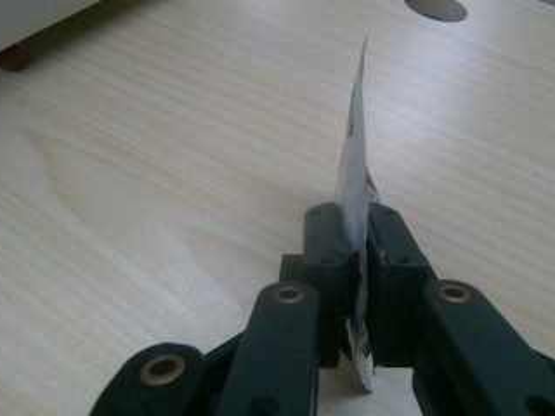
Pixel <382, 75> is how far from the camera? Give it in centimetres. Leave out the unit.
21.3

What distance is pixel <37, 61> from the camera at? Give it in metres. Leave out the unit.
0.194

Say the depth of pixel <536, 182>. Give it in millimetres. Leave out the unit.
171

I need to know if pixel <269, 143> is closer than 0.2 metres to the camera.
yes

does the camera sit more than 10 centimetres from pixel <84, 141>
yes

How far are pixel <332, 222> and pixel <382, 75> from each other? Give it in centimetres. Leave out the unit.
15.0

